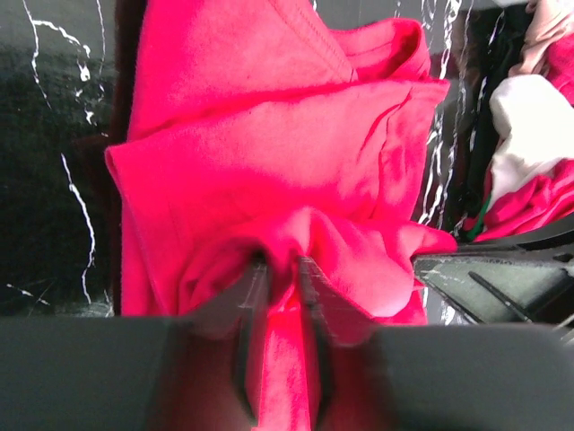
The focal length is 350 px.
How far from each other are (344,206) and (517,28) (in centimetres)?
31.5

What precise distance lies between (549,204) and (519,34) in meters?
0.177

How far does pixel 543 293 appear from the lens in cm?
19.9

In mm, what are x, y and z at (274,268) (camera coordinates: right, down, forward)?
(-5, 19, 133)

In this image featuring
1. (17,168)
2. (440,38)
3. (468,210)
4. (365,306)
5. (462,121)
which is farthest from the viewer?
(468,210)

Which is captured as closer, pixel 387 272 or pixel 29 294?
pixel 29 294

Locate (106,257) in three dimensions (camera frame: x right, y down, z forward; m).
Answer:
(-0.068, 0.014, 0.129)

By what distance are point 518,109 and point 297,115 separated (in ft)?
0.943

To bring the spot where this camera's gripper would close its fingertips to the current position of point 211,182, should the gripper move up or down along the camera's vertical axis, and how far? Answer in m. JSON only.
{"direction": "up", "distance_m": 0.033}

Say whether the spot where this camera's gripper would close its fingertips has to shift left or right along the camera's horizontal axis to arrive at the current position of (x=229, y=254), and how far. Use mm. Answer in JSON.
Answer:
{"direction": "left", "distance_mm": 20}

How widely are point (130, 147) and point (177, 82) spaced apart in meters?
0.030

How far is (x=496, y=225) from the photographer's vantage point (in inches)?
14.55

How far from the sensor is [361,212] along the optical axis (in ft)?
0.705

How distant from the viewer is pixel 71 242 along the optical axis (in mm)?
120

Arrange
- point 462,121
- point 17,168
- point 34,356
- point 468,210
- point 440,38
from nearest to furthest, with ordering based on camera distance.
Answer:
1. point 34,356
2. point 17,168
3. point 440,38
4. point 462,121
5. point 468,210

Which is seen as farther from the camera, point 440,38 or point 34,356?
point 440,38

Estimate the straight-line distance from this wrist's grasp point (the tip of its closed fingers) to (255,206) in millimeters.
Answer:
28

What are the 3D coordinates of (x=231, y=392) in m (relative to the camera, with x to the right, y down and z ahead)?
(-0.009, 0.028, 0.057)

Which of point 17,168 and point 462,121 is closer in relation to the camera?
point 17,168

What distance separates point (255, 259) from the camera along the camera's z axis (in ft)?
0.445

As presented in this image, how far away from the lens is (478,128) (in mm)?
387

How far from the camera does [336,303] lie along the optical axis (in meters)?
0.093

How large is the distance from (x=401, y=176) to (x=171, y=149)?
0.160 m

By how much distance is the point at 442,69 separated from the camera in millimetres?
290

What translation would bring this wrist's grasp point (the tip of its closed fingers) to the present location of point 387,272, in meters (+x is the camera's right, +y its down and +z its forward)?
(0.051, 0.007, 0.024)

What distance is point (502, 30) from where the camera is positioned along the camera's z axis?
0.361m

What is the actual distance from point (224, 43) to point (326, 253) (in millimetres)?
94
